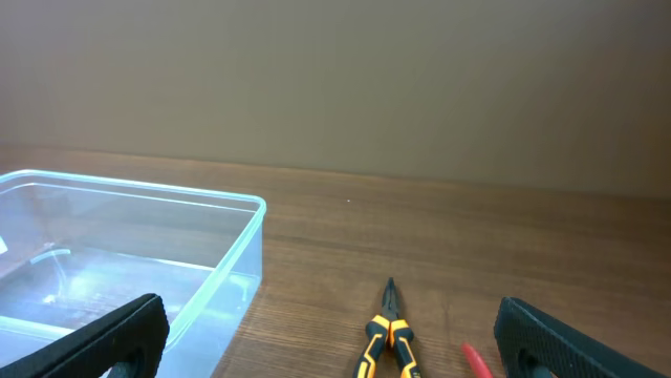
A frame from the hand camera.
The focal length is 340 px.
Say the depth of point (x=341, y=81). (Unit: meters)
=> I'd say 0.571 meters.
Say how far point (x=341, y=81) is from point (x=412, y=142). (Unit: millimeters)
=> Looks like 163 millimeters.
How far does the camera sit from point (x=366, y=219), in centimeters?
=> Its depth is about 49.8 centimeters.
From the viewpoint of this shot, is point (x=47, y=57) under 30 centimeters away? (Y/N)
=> N
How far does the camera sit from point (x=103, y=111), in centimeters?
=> About 67.5 centimeters from the camera.
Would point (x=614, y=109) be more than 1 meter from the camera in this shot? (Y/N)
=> N
